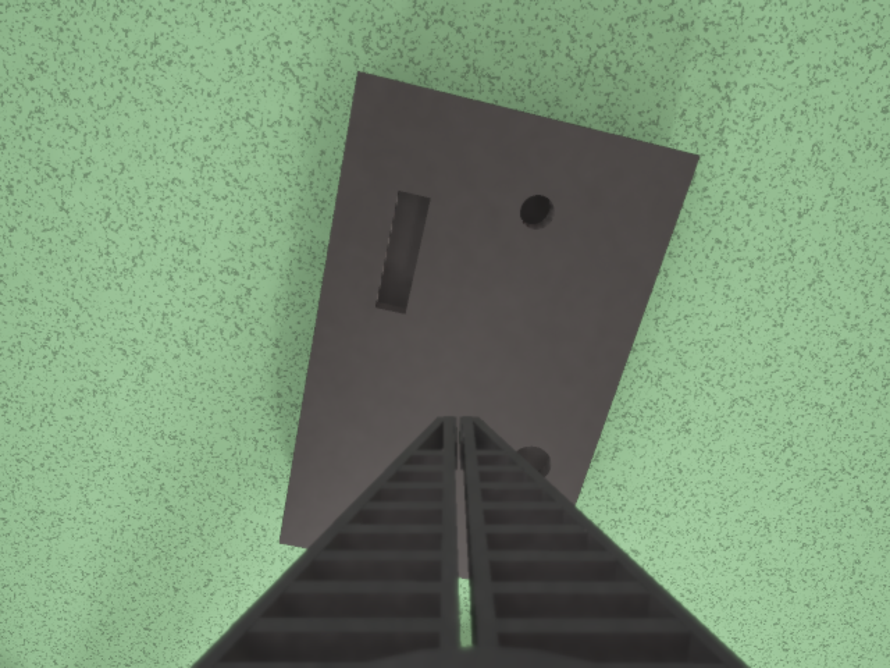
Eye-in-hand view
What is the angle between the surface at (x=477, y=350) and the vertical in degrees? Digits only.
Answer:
90
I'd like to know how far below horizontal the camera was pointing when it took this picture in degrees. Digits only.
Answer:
70
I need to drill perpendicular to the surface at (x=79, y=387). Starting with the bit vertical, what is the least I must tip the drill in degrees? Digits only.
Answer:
0
